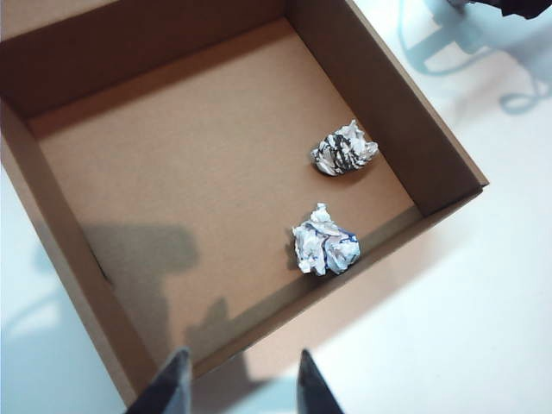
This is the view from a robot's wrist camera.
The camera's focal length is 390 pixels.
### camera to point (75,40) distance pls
21.9 cm

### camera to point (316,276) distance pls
24.8 cm

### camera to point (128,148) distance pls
25.3 cm

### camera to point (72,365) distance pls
21.4 cm

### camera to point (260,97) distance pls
27.8 cm

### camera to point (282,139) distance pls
27.1 cm

